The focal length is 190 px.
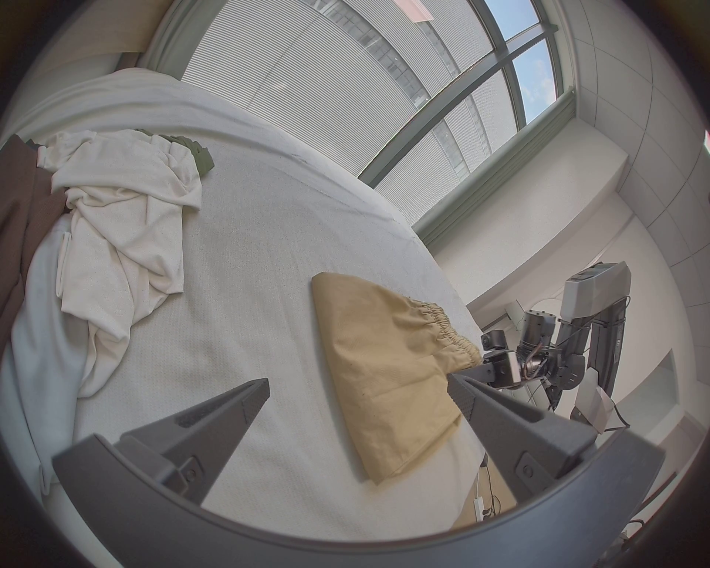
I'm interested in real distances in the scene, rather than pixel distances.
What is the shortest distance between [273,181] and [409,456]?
1.636 feet

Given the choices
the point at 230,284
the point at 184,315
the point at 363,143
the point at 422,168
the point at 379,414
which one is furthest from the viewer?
the point at 422,168

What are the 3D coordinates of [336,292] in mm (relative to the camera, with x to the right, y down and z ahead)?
(-24, 10, 251)

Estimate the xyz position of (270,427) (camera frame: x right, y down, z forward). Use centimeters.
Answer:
(-6.8, 11.6, 12.6)

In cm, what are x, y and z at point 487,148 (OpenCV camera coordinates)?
(118.1, -121.8, 126.8)

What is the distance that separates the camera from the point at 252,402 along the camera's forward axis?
0.072 metres

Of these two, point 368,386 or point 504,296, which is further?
point 504,296

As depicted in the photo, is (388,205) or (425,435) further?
(388,205)

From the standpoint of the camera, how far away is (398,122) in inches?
42.43

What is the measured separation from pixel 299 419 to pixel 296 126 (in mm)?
1324

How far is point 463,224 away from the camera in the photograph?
183.7cm

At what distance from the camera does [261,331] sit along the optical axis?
0.176 meters

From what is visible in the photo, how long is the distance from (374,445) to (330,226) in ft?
1.305

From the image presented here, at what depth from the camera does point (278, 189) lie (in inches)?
14.05

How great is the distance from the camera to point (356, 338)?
21.9 centimetres

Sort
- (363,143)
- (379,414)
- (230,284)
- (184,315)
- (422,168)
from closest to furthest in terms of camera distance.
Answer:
(184,315) < (379,414) < (230,284) < (363,143) < (422,168)

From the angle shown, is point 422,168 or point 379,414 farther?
point 422,168

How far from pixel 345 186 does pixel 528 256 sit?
5.956ft

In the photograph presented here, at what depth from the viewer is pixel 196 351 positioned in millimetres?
123

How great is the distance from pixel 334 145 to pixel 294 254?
1.186m

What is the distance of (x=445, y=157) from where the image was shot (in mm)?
1293

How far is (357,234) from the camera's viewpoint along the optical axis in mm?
498

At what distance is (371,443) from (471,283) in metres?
2.008
